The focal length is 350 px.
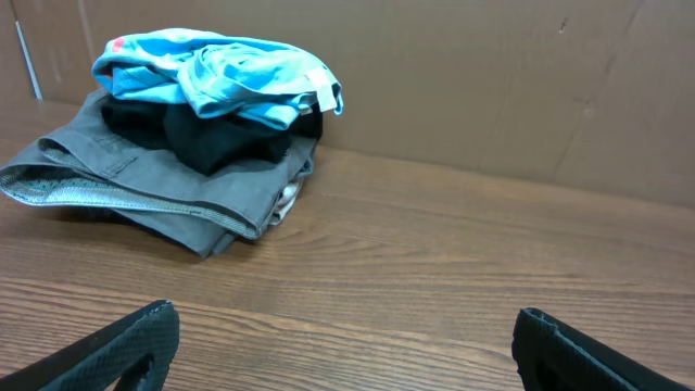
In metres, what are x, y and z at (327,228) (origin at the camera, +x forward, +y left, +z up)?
(0.416, 0.025, -0.038)

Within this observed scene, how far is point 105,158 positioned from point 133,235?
3.16 inches

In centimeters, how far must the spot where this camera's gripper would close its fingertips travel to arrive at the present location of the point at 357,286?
25.3

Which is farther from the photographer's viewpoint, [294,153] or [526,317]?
[294,153]

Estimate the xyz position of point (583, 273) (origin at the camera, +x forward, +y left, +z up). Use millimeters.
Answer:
(419, -282, -92)

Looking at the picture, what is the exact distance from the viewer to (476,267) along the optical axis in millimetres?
397

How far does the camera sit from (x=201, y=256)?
33.5cm

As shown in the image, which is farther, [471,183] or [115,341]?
[471,183]

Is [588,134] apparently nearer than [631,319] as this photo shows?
No

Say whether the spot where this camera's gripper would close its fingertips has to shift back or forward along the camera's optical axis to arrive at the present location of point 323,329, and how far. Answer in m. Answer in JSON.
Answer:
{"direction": "forward", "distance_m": 0.198}

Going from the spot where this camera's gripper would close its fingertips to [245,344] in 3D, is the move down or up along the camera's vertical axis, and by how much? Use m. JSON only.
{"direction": "down", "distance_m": 0.081}

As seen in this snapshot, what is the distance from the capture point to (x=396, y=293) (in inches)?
13.47

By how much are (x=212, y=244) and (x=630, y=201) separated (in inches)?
27.52

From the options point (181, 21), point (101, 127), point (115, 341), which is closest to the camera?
point (115, 341)

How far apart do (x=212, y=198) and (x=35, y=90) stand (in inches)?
21.22

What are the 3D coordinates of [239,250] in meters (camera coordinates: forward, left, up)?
(0.359, 0.111, -0.055)

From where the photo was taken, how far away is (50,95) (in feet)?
1.971

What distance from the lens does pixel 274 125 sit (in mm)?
342

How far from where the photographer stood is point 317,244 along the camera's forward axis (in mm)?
387

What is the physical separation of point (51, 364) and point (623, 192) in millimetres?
828

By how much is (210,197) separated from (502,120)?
1.607 feet

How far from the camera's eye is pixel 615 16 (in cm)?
51.0

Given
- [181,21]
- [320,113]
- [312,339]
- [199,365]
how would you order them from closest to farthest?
[199,365] → [312,339] → [320,113] → [181,21]

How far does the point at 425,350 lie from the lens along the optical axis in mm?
292

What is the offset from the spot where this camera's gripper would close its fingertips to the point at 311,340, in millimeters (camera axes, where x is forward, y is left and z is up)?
(188, 29, -82)

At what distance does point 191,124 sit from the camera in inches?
12.89

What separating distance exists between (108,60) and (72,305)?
22.2 centimetres
